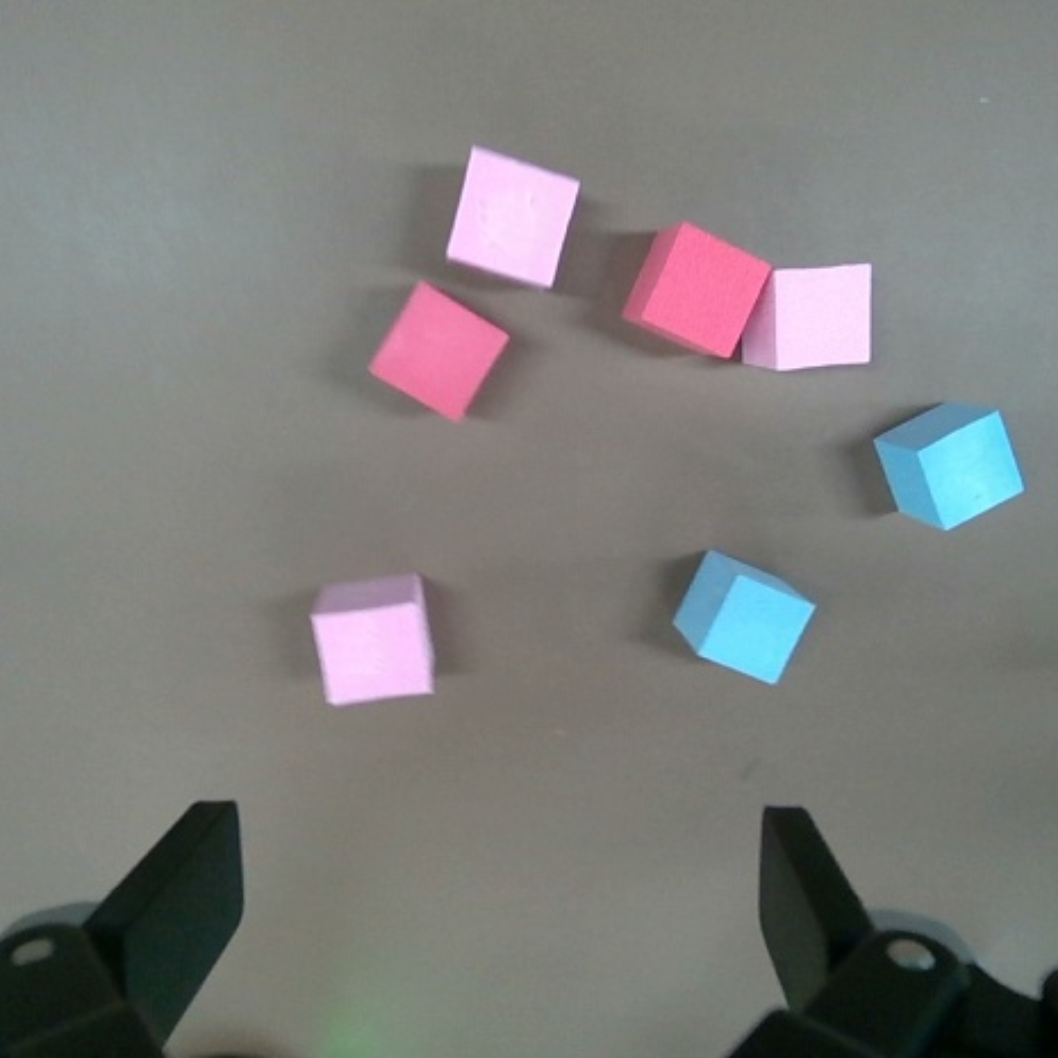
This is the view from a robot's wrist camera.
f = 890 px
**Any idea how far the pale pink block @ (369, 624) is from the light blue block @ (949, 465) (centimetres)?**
37.8 centimetres

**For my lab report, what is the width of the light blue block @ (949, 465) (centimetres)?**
7.8 centimetres

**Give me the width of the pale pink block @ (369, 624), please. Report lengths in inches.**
2.7 inches

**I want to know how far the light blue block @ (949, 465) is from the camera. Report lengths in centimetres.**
56.1 centimetres

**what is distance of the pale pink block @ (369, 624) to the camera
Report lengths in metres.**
0.536 metres

